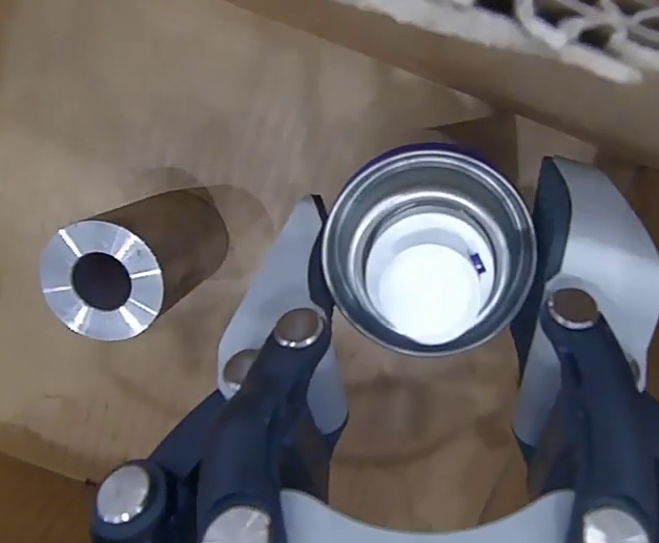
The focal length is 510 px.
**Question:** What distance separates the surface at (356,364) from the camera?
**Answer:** 22.1 cm

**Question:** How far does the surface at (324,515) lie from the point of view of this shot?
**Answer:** 7.0 cm

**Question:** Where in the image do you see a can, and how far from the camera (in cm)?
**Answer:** (424,278), 8.5 cm

